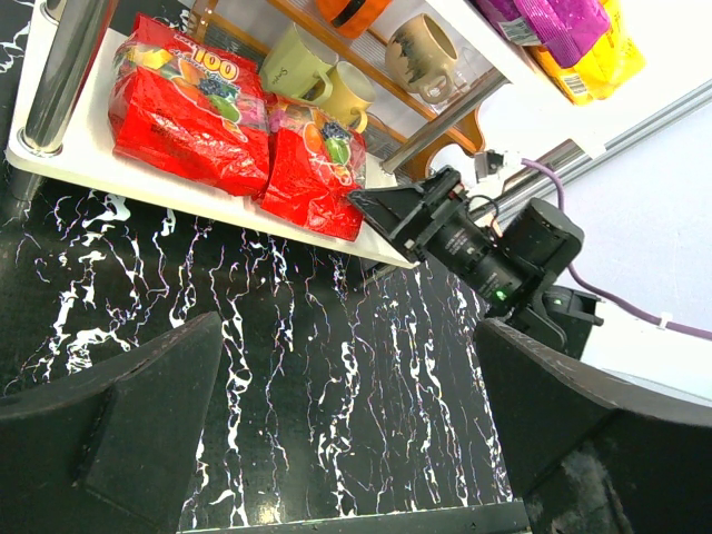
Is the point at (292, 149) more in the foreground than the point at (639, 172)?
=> yes
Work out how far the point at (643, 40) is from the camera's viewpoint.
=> roughly 31.1 inches
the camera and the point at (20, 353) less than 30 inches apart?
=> yes
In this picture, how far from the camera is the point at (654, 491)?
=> roughly 2.6 inches
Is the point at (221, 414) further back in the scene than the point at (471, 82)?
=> no
